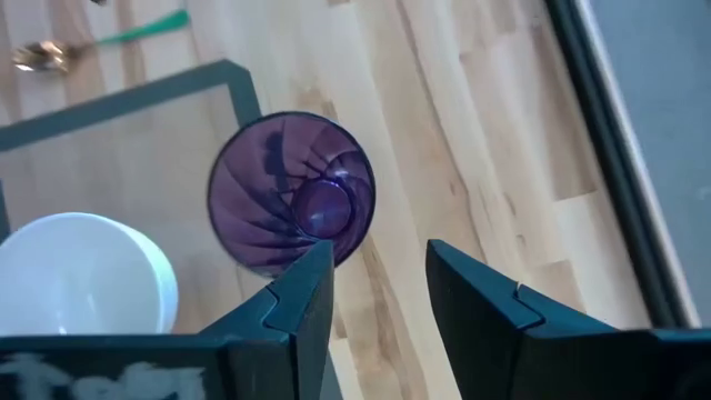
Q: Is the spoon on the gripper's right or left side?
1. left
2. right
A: 1.
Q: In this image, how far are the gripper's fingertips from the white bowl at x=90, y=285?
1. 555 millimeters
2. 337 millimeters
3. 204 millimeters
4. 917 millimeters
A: 2.
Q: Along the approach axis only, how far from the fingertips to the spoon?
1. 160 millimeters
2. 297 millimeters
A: 2.
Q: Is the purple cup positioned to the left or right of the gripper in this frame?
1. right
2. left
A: 2.
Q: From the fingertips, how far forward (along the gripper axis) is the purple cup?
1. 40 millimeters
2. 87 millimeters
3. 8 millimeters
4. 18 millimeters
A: 2.
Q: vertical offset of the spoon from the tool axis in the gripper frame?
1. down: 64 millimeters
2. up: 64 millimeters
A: 2.
